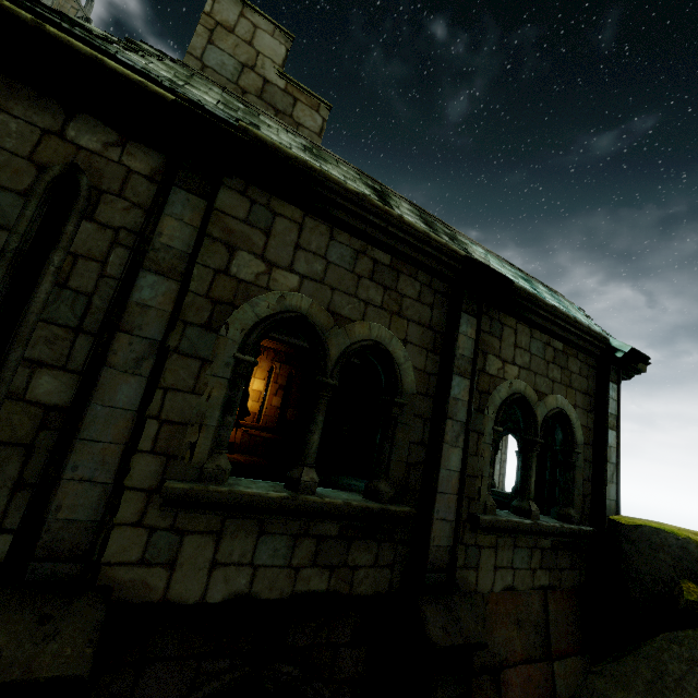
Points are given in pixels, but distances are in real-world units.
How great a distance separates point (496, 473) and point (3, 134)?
2289 centimetres

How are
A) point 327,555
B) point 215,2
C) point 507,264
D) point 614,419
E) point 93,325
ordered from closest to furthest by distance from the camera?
point 93,325, point 327,555, point 215,2, point 614,419, point 507,264

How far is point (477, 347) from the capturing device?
4.86 m

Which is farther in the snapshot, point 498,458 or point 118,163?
point 498,458

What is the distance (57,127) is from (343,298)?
299cm

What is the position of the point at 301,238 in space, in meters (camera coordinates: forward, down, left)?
(3.90, -1.24, 0.53)

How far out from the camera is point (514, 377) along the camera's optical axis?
545 centimetres

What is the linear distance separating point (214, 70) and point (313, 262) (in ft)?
12.5

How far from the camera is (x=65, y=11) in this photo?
2381 cm

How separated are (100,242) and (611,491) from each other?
8236 millimetres

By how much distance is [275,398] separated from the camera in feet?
51.6

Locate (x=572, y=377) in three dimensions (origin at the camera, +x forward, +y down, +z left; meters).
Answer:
(6.23, 0.52, -3.98)

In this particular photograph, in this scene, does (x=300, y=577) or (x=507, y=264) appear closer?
(x=300, y=577)

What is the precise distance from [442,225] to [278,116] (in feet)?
11.2

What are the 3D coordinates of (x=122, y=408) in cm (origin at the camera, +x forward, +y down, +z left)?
(294, 50, 190)

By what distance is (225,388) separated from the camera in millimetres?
3324

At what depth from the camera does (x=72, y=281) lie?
2939mm

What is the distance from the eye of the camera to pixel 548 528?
514cm

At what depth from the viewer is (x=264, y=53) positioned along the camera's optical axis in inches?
224

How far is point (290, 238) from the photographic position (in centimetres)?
384

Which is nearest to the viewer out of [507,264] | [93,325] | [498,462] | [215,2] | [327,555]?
[93,325]

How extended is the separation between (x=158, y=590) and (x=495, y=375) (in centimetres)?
473

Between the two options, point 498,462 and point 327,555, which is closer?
point 327,555
